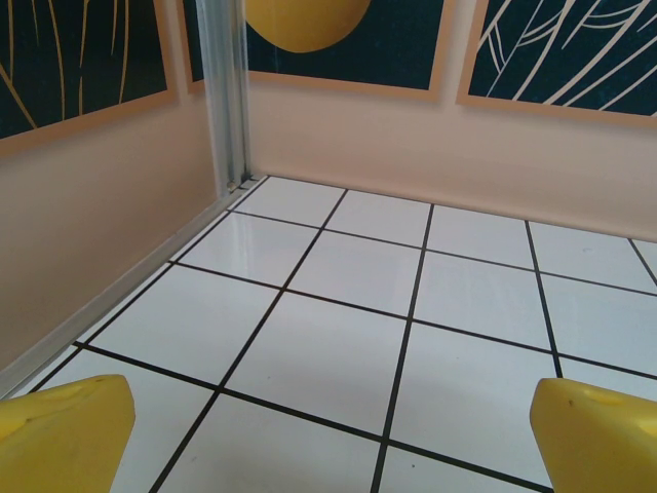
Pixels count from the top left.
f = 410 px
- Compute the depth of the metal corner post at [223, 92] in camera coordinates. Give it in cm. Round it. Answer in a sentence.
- The range from the camera to the metal corner post at [223, 92] is 47 cm.
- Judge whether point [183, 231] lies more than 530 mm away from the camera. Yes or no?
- no
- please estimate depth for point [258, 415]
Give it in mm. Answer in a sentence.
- Point [258, 415] lies at roughly 229 mm from the camera.
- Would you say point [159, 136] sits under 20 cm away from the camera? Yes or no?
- no
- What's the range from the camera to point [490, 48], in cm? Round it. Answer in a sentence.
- Point [490, 48] has a depth from the camera of 41 cm.
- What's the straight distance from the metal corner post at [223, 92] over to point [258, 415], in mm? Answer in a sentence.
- Between the metal corner post at [223, 92] and point [258, 415], the distance is 377 mm.
